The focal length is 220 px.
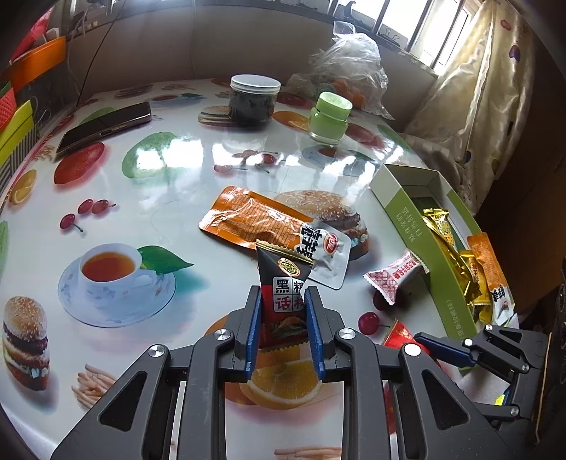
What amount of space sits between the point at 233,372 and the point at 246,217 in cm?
12.3

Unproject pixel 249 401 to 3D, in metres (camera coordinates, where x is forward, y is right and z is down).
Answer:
(0.104, -0.019, 0.099)

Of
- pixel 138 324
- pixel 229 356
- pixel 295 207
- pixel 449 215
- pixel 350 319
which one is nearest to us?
pixel 229 356

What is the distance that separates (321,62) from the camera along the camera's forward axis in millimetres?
333

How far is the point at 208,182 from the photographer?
19.2 cm

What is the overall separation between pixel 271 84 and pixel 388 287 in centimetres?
28.0

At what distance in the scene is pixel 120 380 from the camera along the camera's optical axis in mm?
46

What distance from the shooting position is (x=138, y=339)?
106 millimetres

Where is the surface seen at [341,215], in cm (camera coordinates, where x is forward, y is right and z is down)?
(20.5, 5.8, -2.1)

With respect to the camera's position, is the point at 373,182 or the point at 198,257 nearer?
the point at 198,257

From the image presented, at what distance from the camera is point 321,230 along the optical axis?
0.183 m

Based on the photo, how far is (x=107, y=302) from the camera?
11.1cm

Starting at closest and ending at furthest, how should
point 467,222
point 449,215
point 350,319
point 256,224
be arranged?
point 350,319 → point 256,224 → point 467,222 → point 449,215

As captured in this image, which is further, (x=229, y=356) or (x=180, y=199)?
(x=180, y=199)

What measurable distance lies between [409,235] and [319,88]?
368 millimetres

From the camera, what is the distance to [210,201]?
180mm

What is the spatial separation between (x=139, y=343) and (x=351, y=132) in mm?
398

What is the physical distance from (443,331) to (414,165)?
0.970ft

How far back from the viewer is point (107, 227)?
14.1 centimetres

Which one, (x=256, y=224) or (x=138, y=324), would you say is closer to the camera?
(x=138, y=324)

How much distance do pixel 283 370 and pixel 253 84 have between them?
30.4cm

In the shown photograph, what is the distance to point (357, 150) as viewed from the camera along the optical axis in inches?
11.68

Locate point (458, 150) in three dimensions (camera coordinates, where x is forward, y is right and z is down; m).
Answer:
(0.489, 0.574, -0.282)
